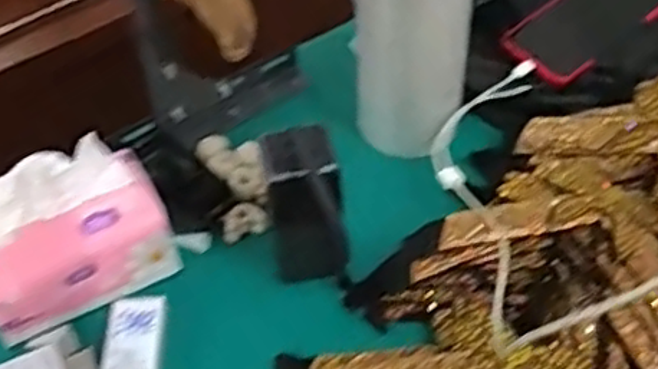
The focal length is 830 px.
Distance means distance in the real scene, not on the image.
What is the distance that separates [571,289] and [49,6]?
0.670 metres

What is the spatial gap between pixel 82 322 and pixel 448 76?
1.181 feet

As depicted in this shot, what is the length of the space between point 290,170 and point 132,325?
0.176m

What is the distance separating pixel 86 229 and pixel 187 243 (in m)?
0.101

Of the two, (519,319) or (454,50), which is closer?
(519,319)

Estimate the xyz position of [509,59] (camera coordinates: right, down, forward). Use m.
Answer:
(0.164, -0.114, 0.756)

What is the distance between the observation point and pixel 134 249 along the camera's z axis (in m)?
0.628

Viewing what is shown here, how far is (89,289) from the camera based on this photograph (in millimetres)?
638

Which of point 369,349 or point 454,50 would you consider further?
point 454,50

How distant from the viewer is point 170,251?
0.648 metres

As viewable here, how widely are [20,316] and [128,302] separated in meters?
0.080

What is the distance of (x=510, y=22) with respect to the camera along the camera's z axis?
0.755 meters

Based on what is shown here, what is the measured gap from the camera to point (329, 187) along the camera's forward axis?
1.940 feet

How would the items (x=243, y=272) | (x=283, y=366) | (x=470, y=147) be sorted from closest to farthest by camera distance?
(x=283, y=366) < (x=243, y=272) < (x=470, y=147)

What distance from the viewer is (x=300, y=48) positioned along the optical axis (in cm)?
86.0

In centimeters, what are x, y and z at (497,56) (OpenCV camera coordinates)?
(15.3, -11.6, 75.2)

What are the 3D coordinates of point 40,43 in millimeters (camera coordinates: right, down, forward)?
(-331, -162, 947)

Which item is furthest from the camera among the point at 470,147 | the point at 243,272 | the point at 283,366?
the point at 470,147

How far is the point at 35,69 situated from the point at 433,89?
48.5 centimetres

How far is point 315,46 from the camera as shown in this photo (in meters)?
0.858

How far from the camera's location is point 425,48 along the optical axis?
68.6cm

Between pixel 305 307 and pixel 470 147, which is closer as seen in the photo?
pixel 305 307

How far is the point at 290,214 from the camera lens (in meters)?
0.598
